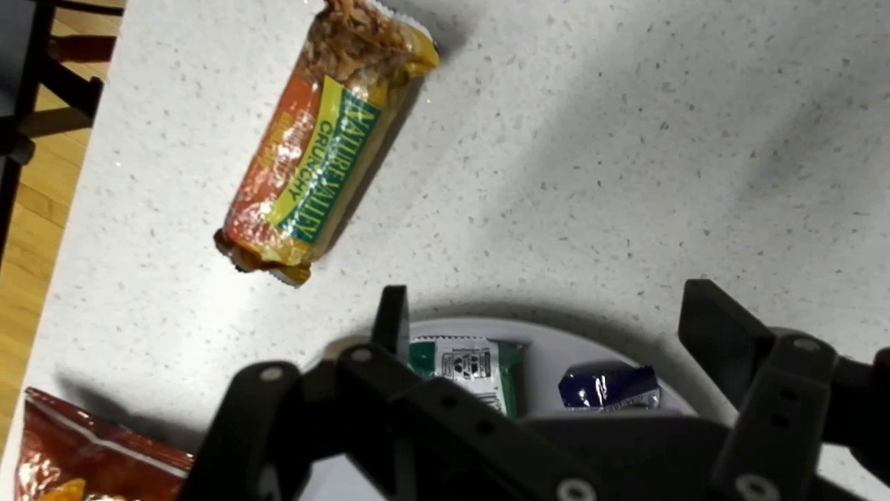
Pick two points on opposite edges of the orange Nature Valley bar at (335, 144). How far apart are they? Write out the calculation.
Physical size ≈ 4.3 cm
Edge pixels: (274, 112), (371, 164)
Size in pixels = sqrt((371 - 274)^2 + (164 - 112)^2) = 110 px
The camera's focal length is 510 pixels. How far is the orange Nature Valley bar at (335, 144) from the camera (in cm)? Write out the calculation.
Depth = focal length * physical size / size in pixels = 510 * 4.3 / 110 = 19.9 cm
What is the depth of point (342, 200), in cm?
21.5
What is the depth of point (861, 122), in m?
0.202
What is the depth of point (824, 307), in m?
0.230
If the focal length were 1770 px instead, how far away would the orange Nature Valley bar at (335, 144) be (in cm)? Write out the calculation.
Depth = focal length * physical size / size in pixels = 1770 * 4.3 / 110 = 69.2 cm
